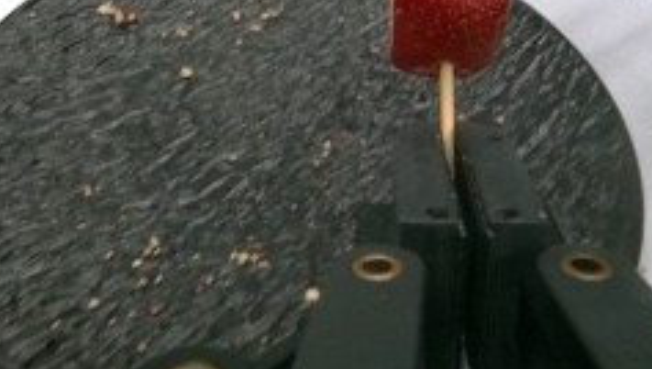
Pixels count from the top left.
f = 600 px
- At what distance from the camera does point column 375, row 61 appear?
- 22.1 cm
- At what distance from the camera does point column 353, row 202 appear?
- 18.3 cm
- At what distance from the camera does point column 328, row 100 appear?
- 20.8 cm
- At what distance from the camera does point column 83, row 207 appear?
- 16.9 cm
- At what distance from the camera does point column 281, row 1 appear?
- 23.3 cm
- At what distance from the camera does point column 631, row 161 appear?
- 18.4 cm
